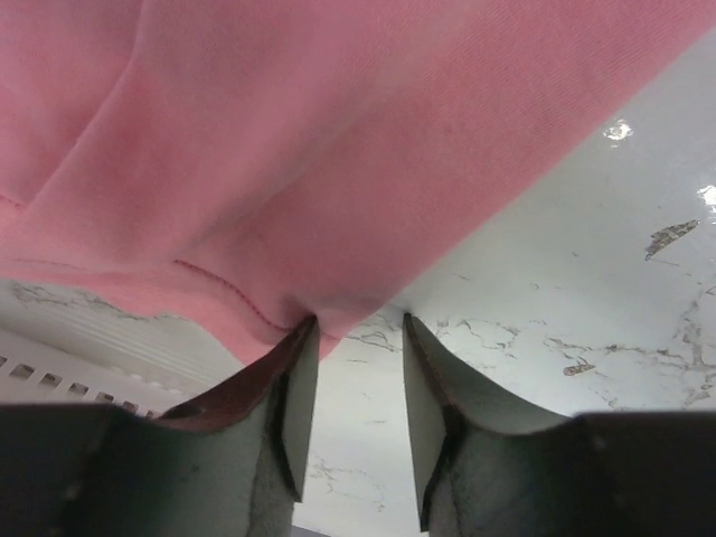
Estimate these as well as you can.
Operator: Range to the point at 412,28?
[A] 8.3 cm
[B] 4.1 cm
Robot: A
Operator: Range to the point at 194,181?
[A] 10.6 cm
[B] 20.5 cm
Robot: A
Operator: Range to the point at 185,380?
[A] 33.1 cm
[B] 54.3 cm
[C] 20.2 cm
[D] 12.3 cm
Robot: C
